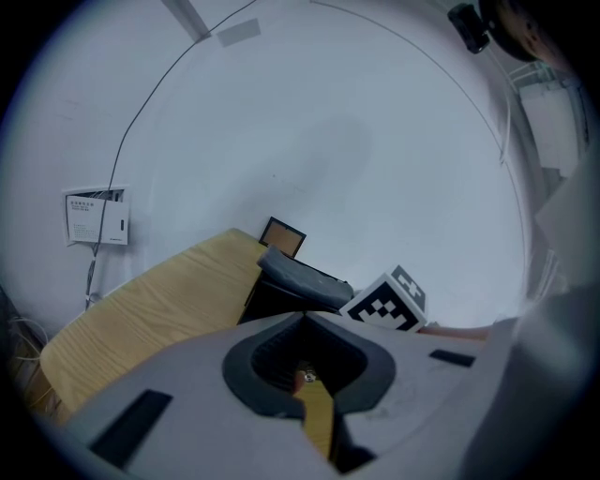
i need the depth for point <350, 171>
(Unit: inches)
Measured from the camera, point <350, 171> is 18.5 inches away.
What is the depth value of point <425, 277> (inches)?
The estimated depth of point <425, 277> from the camera is 23.7 inches.
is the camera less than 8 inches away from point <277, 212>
no
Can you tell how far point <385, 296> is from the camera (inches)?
From where the picture was taken, point <385, 296> is about 5.0 inches away.
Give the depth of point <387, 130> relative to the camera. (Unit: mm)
In camera coordinates, point <387, 130> has a depth of 420 millimeters.
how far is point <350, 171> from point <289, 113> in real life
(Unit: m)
Straight-line distance, point <289, 113> to point <350, 171>: 0.307 meters.
